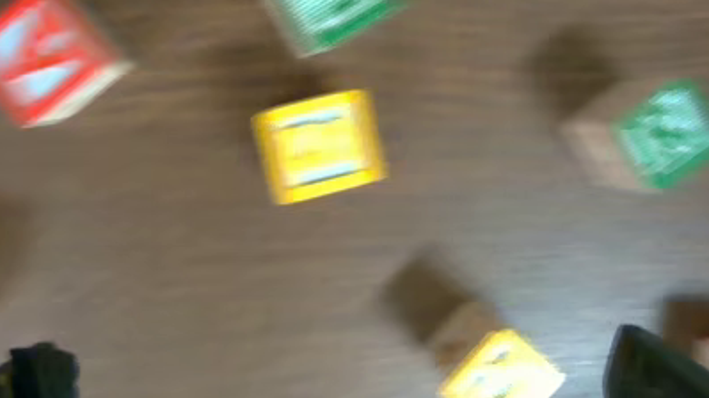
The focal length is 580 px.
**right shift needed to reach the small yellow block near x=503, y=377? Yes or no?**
Yes

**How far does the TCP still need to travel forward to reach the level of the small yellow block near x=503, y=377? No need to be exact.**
Close to 8cm.

